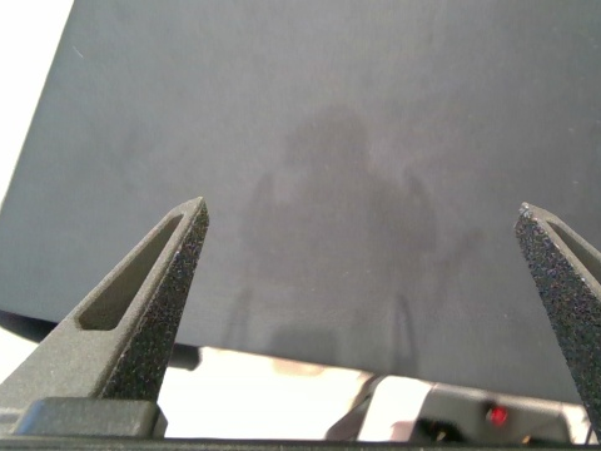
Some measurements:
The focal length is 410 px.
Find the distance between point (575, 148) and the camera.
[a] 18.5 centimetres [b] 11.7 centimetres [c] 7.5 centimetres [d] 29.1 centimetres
d
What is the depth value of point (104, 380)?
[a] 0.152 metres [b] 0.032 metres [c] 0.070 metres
c
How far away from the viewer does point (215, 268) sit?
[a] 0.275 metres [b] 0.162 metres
a
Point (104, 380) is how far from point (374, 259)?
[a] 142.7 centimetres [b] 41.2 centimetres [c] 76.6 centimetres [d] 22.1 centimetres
d
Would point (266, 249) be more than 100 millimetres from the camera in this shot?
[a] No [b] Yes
b
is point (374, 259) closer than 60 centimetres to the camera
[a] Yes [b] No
a
